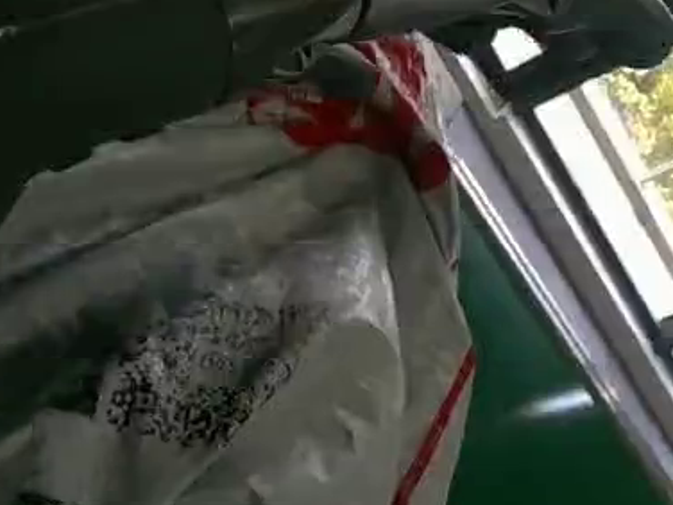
Depth of the surface at <575, 104> from the viewer?
[A] 380 centimeters
[B] 225 centimeters
B
Find the depth of the surface at <498, 140>.
[A] 108 centimeters
[B] 26 centimeters
[C] 220 centimeters
[D] 53 centimeters
C
Please tell me the depth of the surface at <584, 255> as seen from the camera.
[A] 479 centimeters
[B] 223 centimeters
B
Need depth of the surface at <654, 171> from the camera.
[A] 225 centimeters
[B] 153 centimeters
[C] 329 centimeters
A
How far into the scene is the surface at <657, 314>, counting from the camera?
[A] 79 centimeters
[B] 115 centimeters
[C] 242 centimeters
[D] 167 centimeters
C
